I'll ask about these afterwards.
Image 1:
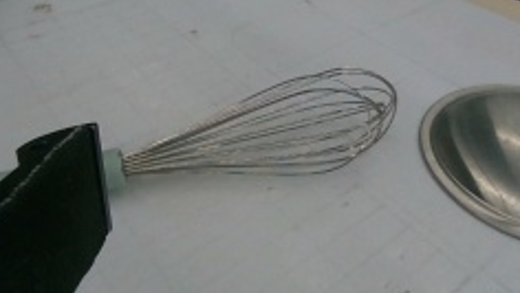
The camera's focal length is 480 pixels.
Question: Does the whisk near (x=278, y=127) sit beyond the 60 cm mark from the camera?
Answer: no

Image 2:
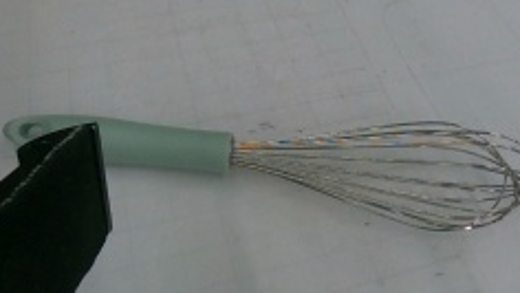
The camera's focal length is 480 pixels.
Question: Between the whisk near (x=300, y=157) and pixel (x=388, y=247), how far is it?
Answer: about 7.0 cm

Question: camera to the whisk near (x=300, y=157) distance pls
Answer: about 28.0 cm

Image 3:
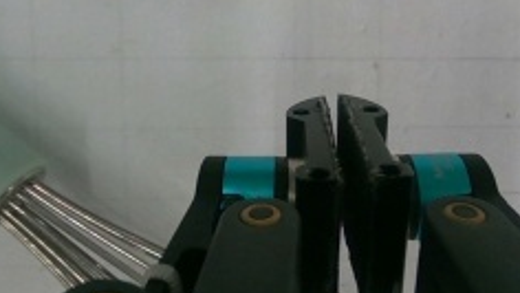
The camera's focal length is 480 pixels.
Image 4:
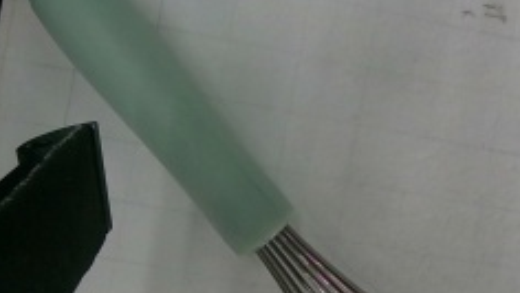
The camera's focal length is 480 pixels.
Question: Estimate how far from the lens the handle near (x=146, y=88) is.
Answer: about 14.5 cm

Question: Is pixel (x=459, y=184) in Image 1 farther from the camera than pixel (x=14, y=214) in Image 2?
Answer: yes

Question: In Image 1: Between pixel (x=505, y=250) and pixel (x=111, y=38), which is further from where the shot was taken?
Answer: pixel (x=111, y=38)

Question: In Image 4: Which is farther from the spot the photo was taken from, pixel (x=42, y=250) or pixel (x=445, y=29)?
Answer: pixel (x=445, y=29)

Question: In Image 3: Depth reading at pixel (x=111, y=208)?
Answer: about 13.3 cm

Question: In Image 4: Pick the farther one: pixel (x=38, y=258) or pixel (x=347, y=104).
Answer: pixel (x=347, y=104)

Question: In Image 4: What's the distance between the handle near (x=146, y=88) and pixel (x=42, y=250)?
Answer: about 7.7 cm

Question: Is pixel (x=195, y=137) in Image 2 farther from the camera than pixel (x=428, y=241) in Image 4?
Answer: yes

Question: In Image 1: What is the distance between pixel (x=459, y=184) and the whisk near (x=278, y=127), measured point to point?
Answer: about 11.7 cm

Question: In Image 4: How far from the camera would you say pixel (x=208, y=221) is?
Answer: about 15.8 cm

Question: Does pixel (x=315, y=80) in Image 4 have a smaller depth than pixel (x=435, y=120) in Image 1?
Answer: yes

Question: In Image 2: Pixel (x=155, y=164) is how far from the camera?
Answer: about 26.4 cm

